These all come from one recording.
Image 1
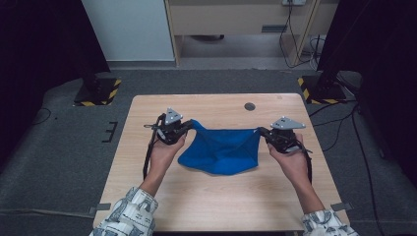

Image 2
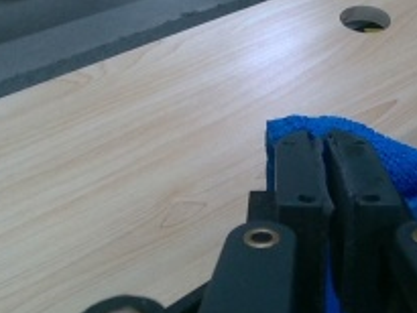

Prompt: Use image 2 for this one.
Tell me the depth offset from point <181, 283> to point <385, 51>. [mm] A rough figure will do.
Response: The depth of point <385, 51> minus the depth of point <181, 283> comes out to 117mm.

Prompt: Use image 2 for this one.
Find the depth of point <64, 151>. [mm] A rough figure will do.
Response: Point <64, 151> sits 337mm from the camera.

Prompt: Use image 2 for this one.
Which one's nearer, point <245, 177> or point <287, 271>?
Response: From the camera's viewpoint, the closer of point <245, 177> and point <287, 271> is point <287, 271>.

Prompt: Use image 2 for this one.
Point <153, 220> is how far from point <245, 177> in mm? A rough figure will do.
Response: Point <245, 177> and point <153, 220> are 65mm apart.

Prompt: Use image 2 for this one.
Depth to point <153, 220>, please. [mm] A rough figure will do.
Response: The camera is separated from point <153, 220> by 287mm.

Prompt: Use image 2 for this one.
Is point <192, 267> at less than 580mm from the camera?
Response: Yes.

